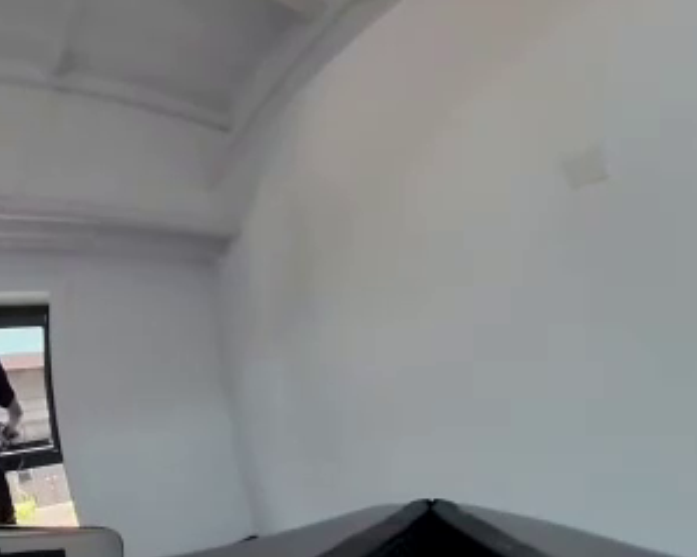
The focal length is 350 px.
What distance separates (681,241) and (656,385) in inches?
13.29

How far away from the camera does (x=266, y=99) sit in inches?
86.61

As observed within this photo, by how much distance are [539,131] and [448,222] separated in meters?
0.371

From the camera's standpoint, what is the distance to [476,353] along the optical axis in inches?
36.82

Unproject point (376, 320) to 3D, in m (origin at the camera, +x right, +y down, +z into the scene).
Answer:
(0.096, 0.148, 1.245)

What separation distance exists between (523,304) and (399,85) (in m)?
0.930

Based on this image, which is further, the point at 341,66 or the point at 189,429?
the point at 189,429

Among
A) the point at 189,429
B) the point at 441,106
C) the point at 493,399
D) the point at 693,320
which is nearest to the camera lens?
the point at 693,320

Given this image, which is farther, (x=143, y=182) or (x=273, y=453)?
(x=143, y=182)

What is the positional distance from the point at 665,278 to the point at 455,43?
100.2 cm

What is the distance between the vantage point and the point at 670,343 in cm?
55.3

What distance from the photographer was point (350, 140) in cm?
142.6

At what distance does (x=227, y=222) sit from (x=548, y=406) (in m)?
2.009

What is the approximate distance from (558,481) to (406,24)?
167.3cm

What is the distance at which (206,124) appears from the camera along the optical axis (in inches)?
102.29

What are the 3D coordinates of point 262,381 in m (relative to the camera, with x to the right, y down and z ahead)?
(-0.478, 0.540, 1.876)

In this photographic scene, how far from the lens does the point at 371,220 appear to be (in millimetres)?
1294

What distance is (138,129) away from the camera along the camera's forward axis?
2.268 metres

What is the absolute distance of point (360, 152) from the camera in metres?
1.378

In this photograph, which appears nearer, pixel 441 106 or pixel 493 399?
pixel 493 399

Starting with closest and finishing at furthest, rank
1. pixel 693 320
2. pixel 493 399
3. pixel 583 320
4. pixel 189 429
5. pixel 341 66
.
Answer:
1. pixel 693 320
2. pixel 583 320
3. pixel 493 399
4. pixel 341 66
5. pixel 189 429

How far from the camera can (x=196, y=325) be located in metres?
2.321

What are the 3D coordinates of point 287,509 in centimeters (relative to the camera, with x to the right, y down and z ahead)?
(-38.2, 122.7, 170.2)
